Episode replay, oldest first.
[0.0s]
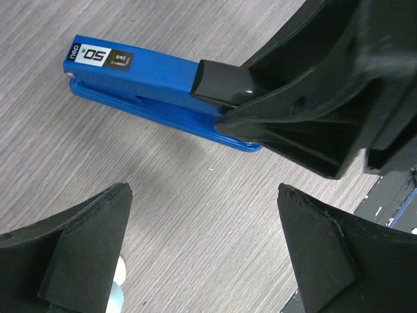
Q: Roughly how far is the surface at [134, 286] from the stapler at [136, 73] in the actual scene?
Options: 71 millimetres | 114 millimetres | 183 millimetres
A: 183 millimetres
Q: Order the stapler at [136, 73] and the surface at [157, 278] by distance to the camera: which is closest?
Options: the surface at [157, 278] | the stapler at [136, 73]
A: the stapler at [136, 73]
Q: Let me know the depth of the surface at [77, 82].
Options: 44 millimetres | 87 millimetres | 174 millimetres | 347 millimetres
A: 174 millimetres
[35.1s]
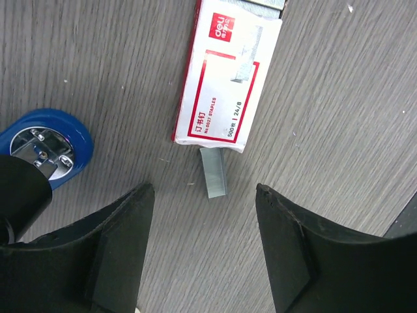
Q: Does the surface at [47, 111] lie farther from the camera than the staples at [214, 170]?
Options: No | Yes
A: No
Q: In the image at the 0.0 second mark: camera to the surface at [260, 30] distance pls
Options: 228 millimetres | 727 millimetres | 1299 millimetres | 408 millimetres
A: 228 millimetres
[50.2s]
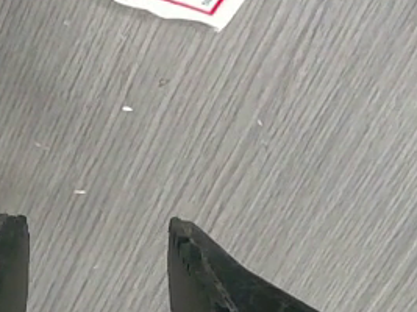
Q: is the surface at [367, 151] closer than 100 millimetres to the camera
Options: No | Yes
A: No
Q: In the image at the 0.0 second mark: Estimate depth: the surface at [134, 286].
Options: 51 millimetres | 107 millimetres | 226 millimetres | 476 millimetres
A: 226 millimetres
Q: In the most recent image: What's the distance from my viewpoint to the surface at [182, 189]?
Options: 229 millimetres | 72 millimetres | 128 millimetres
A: 229 millimetres
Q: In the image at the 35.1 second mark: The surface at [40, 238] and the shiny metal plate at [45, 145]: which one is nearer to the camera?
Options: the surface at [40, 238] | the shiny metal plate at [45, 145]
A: the surface at [40, 238]
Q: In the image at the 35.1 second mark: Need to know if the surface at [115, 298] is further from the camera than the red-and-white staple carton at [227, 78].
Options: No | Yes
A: No
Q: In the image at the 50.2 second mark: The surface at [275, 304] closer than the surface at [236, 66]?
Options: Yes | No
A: Yes
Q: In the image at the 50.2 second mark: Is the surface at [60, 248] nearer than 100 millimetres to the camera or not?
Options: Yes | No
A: No
